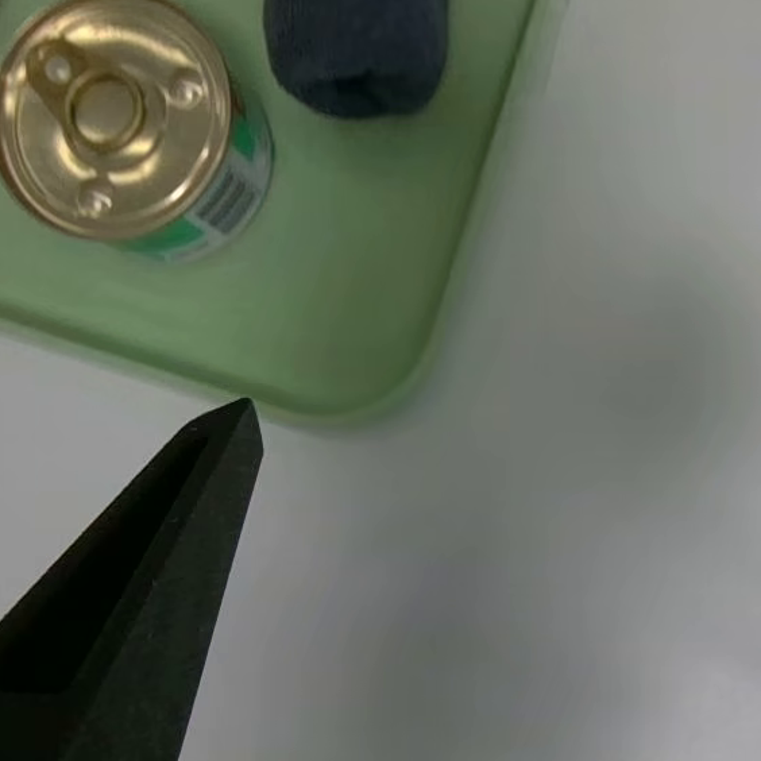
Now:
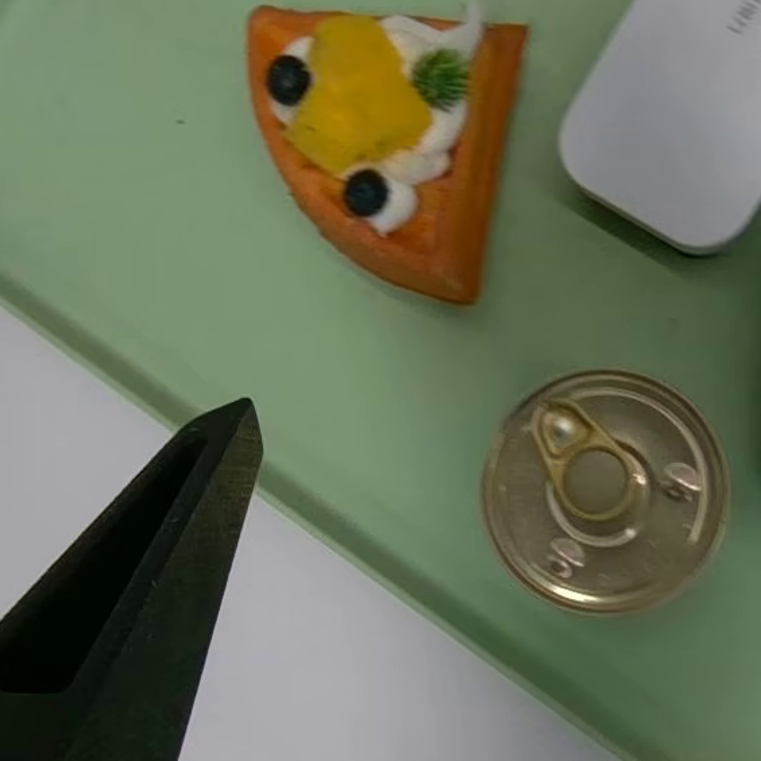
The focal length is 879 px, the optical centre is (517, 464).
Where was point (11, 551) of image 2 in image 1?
out of view
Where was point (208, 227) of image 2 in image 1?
out of view
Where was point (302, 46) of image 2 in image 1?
out of view
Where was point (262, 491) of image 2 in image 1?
out of view
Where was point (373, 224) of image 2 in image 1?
out of view
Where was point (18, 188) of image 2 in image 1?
out of view
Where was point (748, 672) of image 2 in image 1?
[346, 287]
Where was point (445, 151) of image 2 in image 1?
out of view
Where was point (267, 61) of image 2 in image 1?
out of view
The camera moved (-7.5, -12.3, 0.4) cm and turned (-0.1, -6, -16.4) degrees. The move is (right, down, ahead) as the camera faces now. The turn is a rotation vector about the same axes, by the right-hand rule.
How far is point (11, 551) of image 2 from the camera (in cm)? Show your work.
Same point in image 1: out of view, so can't triangulate
Estimated depth ≈ 30.9 cm
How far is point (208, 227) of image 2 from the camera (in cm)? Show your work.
Same point in image 1: out of view, so can't triangulate
Estimated depth ≈ 29.8 cm
